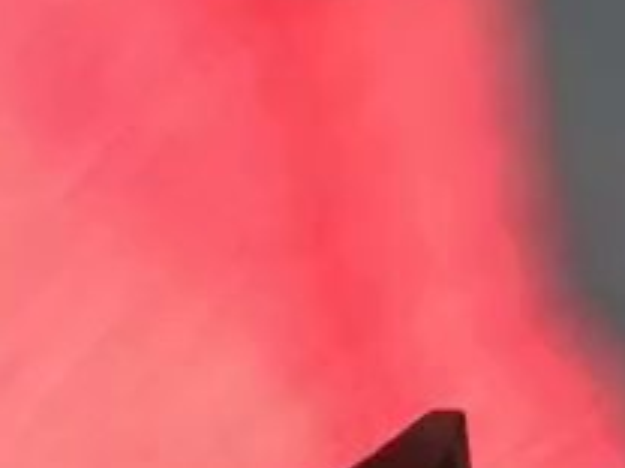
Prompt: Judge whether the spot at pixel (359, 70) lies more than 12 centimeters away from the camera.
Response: Yes

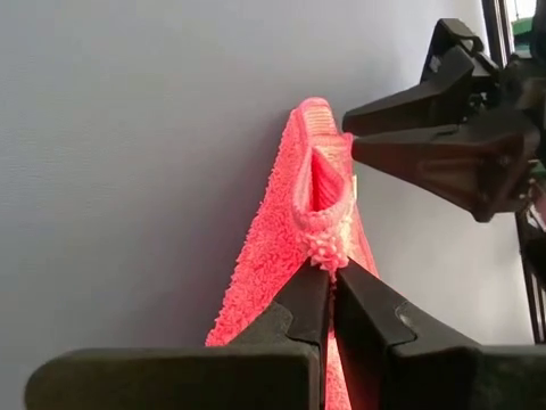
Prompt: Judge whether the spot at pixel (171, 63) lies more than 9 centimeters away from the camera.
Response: Yes

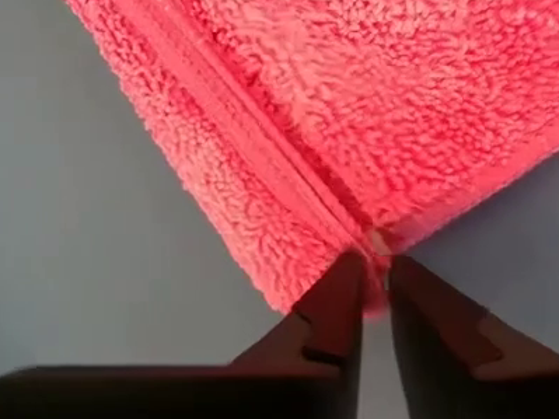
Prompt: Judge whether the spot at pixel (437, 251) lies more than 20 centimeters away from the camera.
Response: No

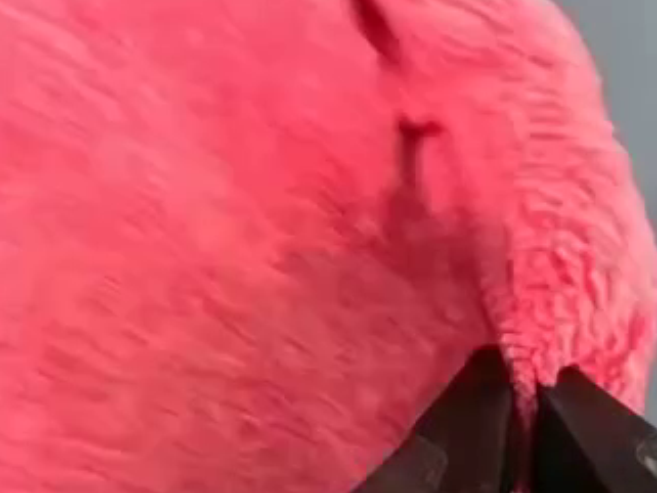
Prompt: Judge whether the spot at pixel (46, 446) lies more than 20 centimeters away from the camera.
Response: No

